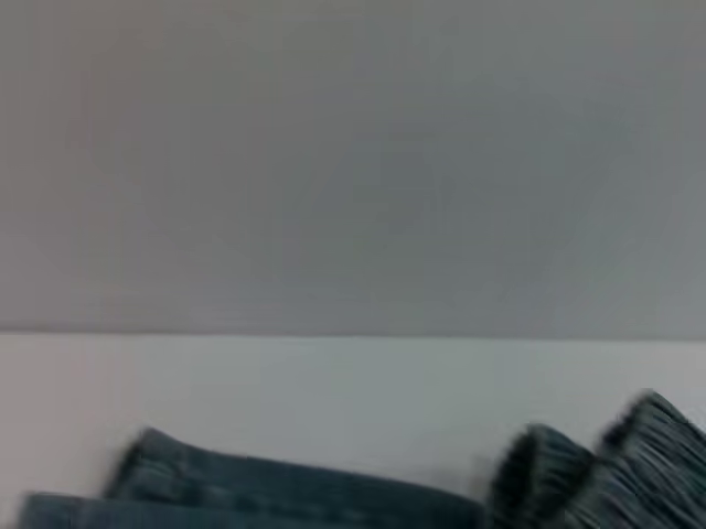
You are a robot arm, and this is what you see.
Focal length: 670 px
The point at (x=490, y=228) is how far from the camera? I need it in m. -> 0.367 m
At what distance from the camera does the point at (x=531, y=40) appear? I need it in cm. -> 30.5 cm
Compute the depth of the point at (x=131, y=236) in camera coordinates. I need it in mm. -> 304 mm
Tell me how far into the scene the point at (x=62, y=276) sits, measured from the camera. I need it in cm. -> 30.6 cm
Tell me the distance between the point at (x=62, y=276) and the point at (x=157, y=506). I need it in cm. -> 11.8 cm
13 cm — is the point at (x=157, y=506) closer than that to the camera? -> no
